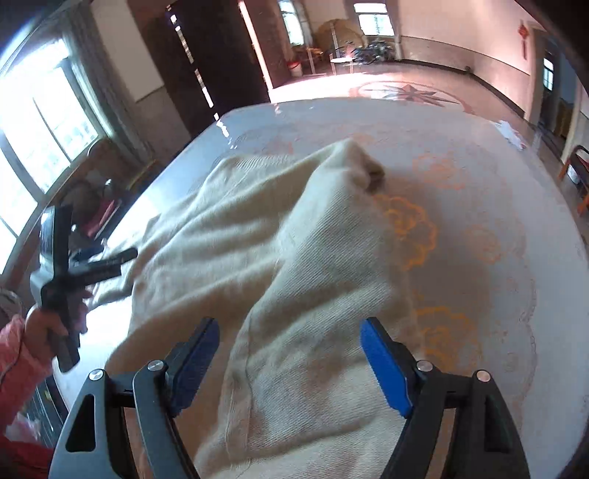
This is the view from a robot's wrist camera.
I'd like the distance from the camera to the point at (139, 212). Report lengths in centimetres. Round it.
roughly 44 centimetres
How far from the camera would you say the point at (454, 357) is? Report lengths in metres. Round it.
roughly 0.14 metres
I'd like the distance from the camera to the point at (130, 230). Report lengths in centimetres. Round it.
roughly 41 centimetres
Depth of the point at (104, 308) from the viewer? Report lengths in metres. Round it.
roughly 0.30 metres
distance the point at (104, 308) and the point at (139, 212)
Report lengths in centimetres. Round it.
roughly 24 centimetres
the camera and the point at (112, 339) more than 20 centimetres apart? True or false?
true
